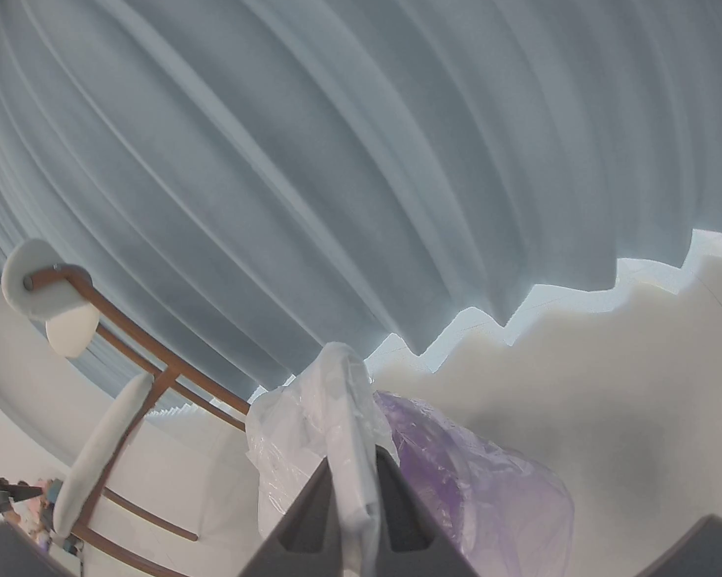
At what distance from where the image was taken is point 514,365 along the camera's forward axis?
16.59 inches

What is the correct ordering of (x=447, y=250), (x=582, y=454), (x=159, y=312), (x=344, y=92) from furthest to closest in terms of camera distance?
(x=159, y=312) → (x=447, y=250) → (x=344, y=92) → (x=582, y=454)

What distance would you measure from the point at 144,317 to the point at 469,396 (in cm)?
92.3

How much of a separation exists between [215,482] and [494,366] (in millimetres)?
942

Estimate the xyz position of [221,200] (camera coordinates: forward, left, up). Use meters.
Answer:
(0.468, 0.276, 0.182)

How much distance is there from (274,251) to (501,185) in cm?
44.5

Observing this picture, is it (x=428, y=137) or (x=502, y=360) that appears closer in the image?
(x=428, y=137)

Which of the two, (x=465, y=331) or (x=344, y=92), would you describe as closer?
(x=344, y=92)

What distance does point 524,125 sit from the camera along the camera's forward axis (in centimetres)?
31.2

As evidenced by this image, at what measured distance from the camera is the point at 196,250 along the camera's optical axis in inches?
22.08

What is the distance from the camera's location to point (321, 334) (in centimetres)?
62.1

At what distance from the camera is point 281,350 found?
69.9cm

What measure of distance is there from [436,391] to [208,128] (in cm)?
69.5

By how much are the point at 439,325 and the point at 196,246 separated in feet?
1.971

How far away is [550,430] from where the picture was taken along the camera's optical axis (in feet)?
0.977

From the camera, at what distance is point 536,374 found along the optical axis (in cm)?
37.9

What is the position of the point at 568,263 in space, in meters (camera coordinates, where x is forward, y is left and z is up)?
(0.427, -0.413, 0.063)

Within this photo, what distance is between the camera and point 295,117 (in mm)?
362

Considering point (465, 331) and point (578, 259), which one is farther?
point (465, 331)

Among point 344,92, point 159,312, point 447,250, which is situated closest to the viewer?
point 344,92

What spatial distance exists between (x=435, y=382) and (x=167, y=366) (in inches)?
21.92

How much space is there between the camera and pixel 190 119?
1.289 feet

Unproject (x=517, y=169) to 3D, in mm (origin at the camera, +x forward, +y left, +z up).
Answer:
(360, -248, 198)
